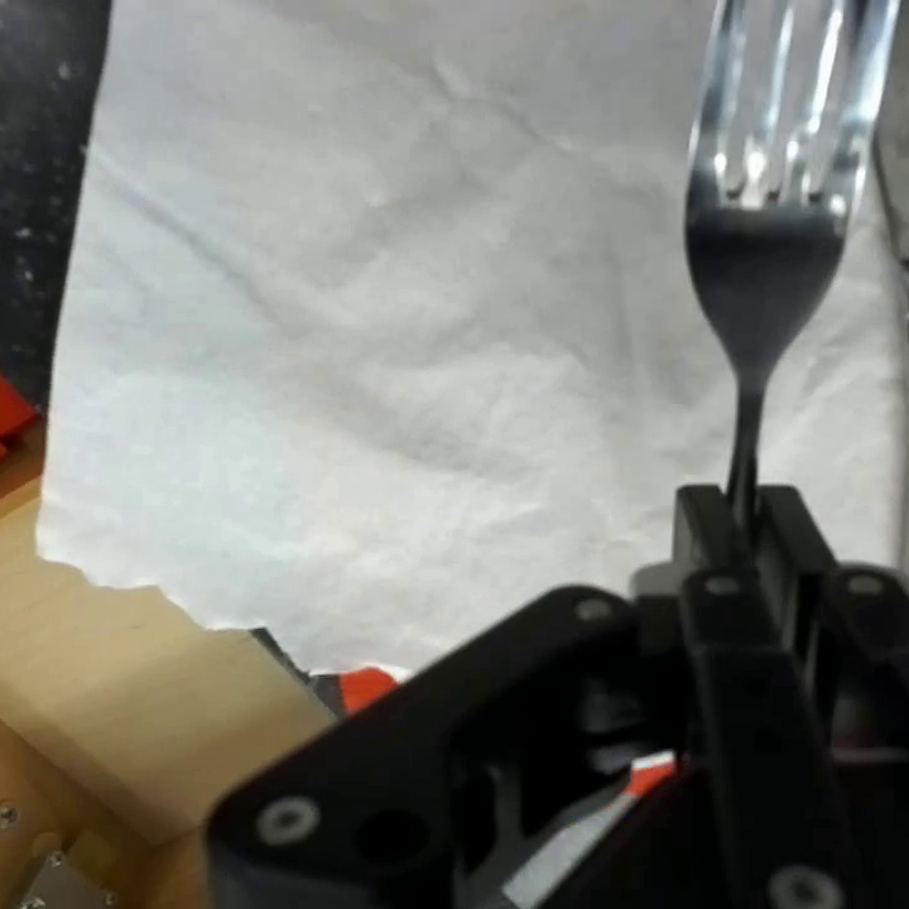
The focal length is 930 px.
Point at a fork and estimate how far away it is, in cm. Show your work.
Pixel: (775, 187)
Endpoints: (684, 240), (837, 270)
Apparent span = √((837 − 684)² + (270 − 240)²) = 156 px
True span ≈ 2.6 cm
Depth = focal length × true span / apparent span = 930 × 2.6 / 156 = 15.5 cm
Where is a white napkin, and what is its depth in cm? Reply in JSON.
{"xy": [394, 393], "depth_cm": 18.3}
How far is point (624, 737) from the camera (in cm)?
12.3
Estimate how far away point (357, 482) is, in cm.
19.3
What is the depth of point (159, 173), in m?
0.162
